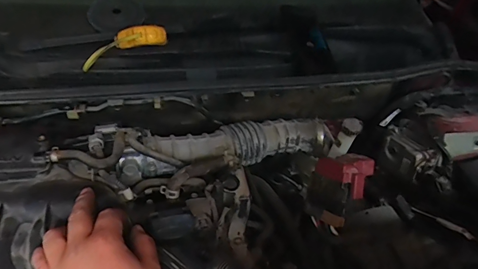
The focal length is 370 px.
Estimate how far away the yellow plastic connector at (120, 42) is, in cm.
60.5
